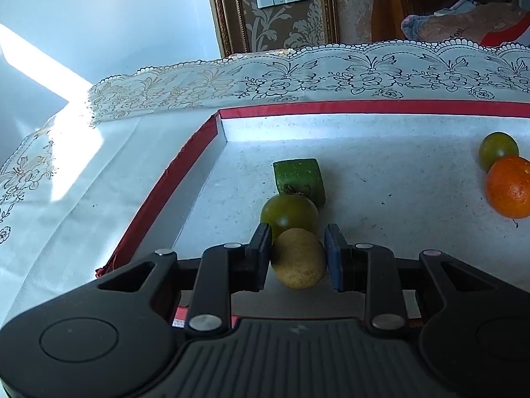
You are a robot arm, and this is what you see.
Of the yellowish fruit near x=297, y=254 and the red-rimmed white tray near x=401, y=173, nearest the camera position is the yellowish fruit.
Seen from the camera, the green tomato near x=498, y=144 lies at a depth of 19cm.
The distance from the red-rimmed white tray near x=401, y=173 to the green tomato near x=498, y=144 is 8cm.
